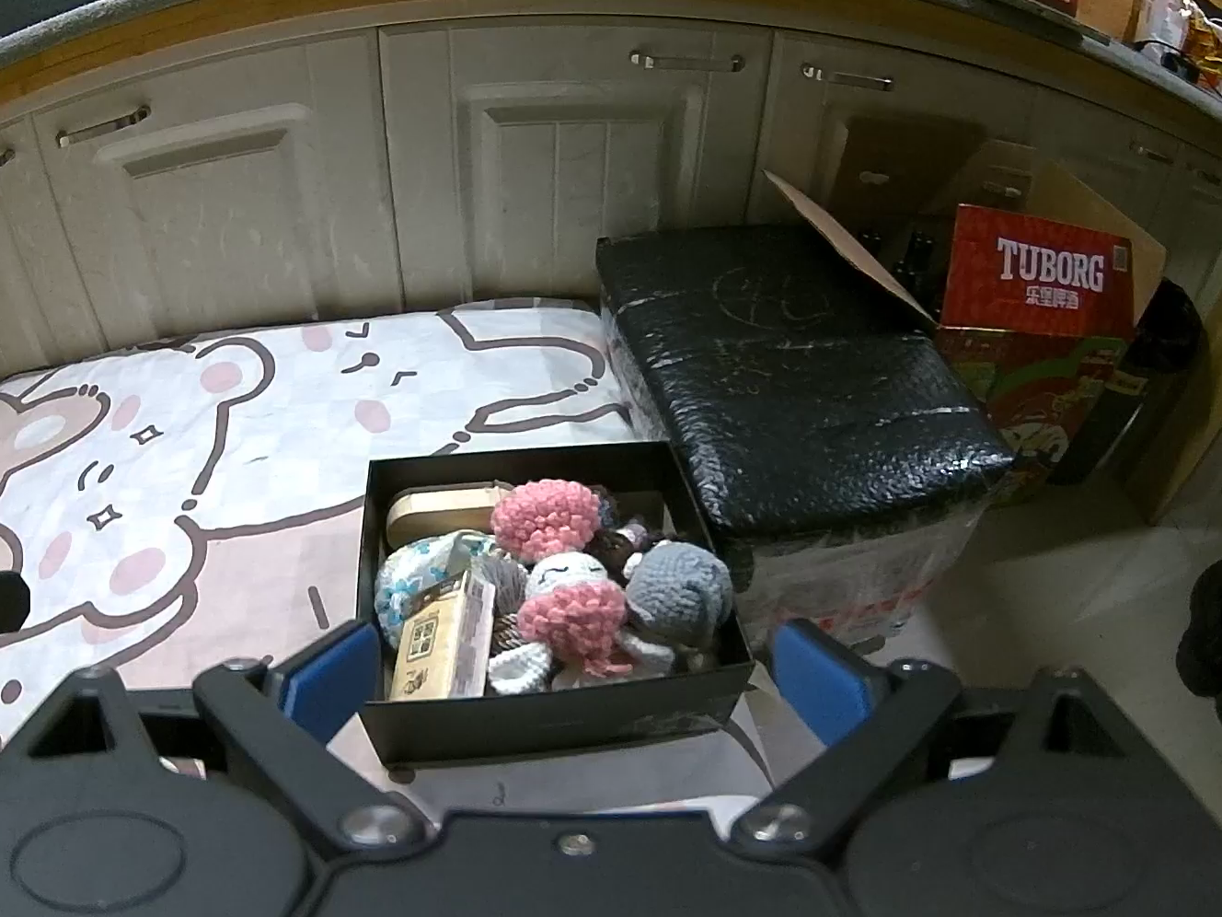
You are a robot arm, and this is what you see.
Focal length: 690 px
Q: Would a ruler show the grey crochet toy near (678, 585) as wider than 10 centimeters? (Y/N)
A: N
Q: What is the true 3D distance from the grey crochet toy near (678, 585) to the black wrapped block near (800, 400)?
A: About 19.4 centimeters, straight-line.
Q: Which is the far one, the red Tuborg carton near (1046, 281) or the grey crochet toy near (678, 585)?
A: That's the red Tuborg carton.
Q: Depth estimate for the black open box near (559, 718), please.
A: That's 32.4 centimeters.
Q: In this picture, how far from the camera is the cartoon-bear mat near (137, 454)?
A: The depth is 50.8 centimeters.
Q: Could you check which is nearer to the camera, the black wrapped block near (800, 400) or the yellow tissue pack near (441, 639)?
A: The nearer one is the yellow tissue pack.
